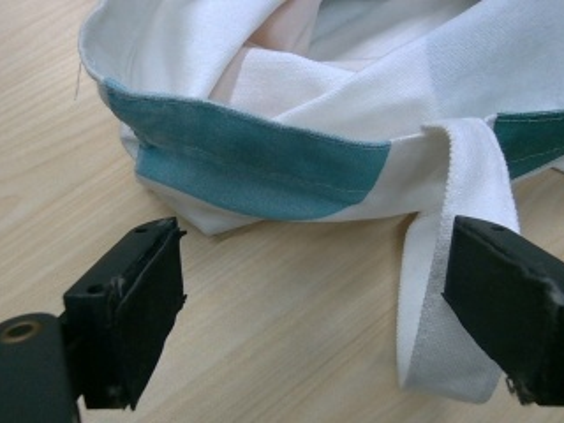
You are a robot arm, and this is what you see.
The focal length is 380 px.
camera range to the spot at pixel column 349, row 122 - 5.8 in
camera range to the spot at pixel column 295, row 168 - 5.3 in
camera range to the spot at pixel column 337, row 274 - 6.9 in
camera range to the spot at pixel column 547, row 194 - 7.5 in
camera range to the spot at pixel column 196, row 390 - 6.2 in
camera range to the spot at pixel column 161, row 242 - 3.6 in
